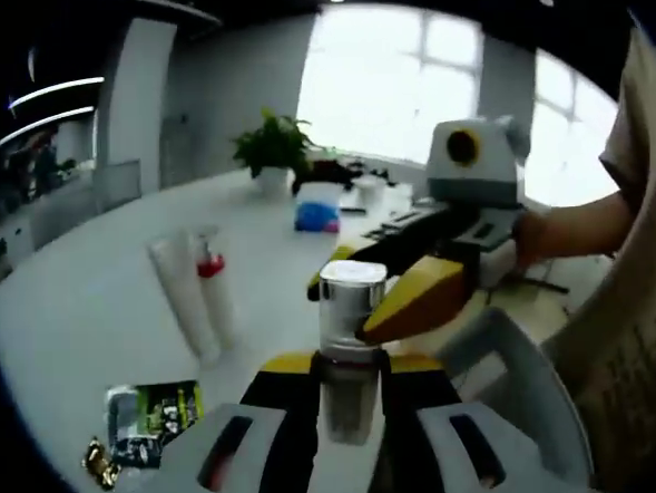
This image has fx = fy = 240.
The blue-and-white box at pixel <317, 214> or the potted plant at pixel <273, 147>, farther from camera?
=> potted plant
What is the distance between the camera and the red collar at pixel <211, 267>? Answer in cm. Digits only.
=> 25
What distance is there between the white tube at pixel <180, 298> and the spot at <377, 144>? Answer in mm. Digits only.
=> 2252
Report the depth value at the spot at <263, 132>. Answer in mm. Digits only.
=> 882
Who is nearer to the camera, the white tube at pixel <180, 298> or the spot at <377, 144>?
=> white tube at pixel <180, 298>
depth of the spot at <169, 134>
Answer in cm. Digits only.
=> 245
